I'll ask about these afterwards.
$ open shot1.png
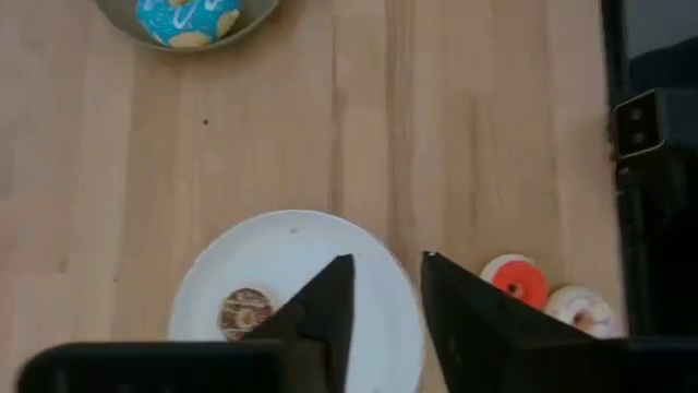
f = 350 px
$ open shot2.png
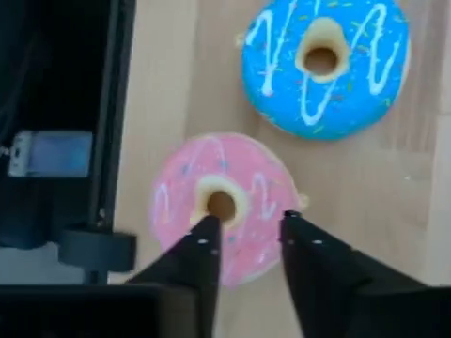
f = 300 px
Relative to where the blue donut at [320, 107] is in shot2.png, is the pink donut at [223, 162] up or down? down
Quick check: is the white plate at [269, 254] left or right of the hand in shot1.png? left
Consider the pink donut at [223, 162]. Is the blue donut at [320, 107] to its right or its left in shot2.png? right
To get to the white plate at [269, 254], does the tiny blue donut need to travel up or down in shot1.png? down
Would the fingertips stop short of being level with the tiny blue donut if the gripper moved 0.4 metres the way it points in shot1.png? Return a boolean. false
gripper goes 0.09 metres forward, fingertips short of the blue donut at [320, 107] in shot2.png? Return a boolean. false
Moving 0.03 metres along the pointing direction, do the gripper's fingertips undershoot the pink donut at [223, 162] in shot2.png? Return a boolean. true
